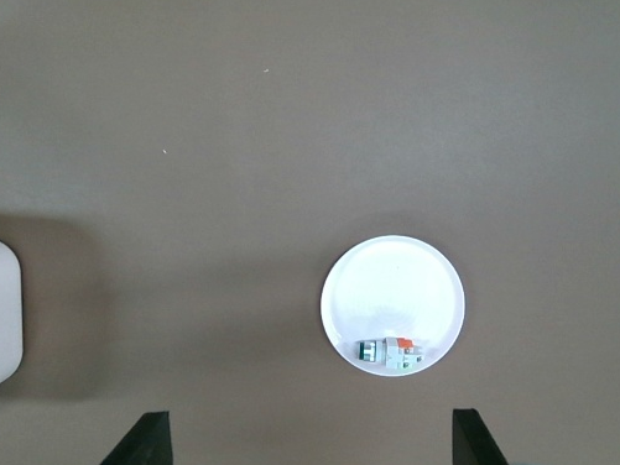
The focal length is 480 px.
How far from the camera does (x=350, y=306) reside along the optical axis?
626 mm

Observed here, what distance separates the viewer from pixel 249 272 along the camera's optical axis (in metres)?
0.640

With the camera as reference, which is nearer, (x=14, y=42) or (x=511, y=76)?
(x=511, y=76)

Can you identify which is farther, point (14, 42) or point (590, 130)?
point (14, 42)

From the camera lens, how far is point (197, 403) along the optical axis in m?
0.660

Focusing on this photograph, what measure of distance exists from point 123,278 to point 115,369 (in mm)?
127

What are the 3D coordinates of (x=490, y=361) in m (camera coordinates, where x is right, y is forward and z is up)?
(0.241, 0.618, -0.173)

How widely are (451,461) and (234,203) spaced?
0.457 metres

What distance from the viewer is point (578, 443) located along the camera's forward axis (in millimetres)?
614

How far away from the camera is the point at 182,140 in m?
0.636

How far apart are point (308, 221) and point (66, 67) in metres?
0.372

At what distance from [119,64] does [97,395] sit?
1.460 ft

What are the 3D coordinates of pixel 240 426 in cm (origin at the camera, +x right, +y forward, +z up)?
(-9.5, 65.7, -26.6)

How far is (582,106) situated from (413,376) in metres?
0.411

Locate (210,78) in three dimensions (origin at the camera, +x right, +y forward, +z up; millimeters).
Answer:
(-126, 627, 197)

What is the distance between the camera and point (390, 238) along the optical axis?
23.98 inches

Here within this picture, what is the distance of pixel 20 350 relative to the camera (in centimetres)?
66.3

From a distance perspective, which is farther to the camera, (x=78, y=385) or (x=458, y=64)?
(x=78, y=385)

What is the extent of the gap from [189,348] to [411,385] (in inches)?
11.94

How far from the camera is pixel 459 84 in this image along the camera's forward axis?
1.960ft

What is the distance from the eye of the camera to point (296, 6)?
0.610 metres
